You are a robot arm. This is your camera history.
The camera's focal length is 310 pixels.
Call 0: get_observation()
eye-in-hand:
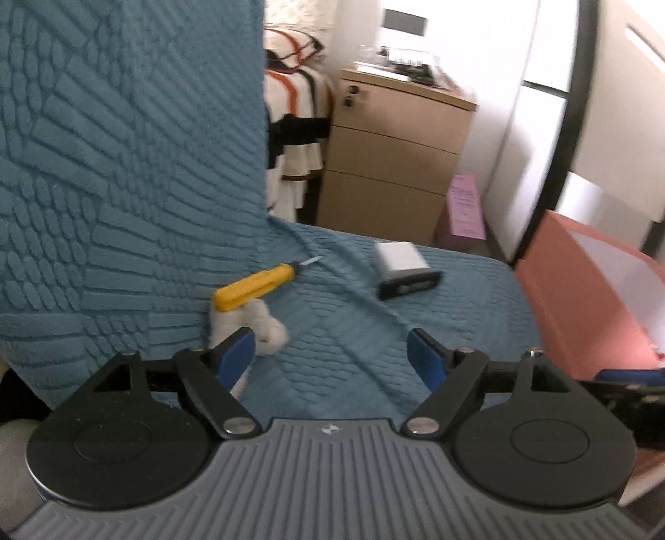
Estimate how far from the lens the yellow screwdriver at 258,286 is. 10.8 inches
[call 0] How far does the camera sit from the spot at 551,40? 29.8 inches
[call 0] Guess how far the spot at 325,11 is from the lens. 35.0 inches
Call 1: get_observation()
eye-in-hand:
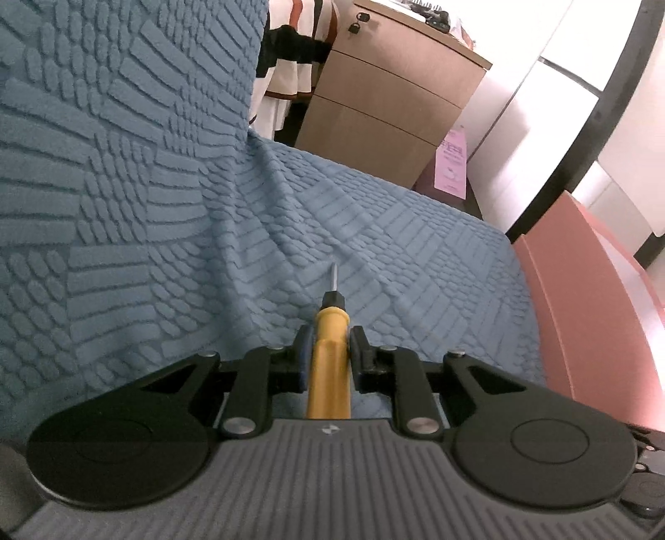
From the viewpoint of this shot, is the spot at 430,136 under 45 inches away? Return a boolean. true
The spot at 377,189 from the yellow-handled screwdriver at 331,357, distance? 10.0 inches
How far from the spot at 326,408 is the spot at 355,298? 5.4 inches
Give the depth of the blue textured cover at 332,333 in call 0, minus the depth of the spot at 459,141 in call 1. -33.9 inches
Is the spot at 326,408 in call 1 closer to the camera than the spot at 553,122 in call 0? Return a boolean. true
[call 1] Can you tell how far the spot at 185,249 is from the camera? 8.0 inches
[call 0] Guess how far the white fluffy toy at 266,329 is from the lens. 9.4 inches
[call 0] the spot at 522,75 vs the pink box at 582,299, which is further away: the spot at 522,75
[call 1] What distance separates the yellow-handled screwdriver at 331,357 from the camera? 4.9 inches
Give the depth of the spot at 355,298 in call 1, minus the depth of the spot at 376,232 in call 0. -33.4 inches
